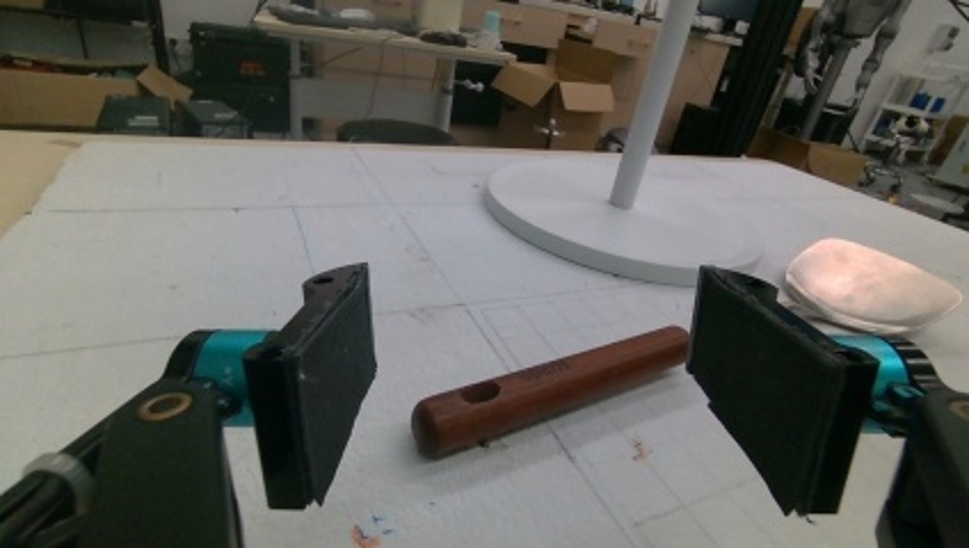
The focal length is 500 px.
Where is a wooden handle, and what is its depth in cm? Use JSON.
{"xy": [462, 416], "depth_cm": 15.9}
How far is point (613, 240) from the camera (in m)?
0.318
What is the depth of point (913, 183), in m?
3.834
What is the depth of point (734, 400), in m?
0.090
